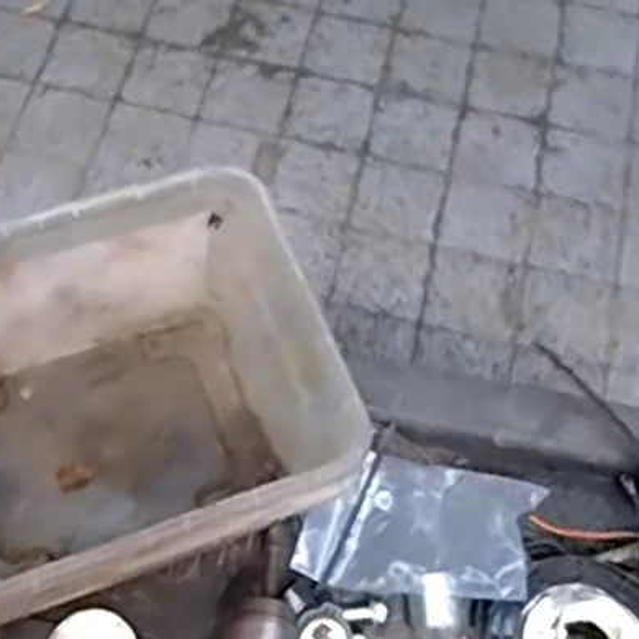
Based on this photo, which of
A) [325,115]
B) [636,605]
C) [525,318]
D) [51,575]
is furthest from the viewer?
[325,115]

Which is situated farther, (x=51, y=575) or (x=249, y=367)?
(x=249, y=367)

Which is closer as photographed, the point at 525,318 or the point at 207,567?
the point at 207,567

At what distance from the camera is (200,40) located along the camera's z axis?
77.35 inches

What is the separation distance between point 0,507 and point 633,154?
1.65 m

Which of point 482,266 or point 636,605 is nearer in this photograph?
point 636,605

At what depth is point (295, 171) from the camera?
1842 millimetres

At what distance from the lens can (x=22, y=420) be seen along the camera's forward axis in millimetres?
523

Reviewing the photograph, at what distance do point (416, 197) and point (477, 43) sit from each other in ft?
1.26

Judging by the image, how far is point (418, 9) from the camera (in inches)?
80.43

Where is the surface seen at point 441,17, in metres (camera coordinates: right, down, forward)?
(0.239, -0.595, 2.036)

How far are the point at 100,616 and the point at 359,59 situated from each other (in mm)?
1595

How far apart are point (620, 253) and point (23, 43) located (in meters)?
1.16

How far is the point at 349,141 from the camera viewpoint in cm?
192.5

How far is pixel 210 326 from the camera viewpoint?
0.57 metres

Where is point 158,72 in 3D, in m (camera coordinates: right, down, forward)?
(-0.302, -0.461, 1.912)

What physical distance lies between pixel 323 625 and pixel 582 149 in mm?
1564

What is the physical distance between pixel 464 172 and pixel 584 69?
0.34m

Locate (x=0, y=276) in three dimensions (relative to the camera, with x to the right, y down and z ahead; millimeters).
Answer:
(-146, -20, 468)

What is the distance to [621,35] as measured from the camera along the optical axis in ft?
6.74

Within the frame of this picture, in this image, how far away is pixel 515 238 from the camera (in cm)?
181.2

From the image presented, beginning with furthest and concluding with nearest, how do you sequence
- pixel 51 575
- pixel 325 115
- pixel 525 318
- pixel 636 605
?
1. pixel 325 115
2. pixel 525 318
3. pixel 636 605
4. pixel 51 575

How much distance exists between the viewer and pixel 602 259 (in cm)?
180.4
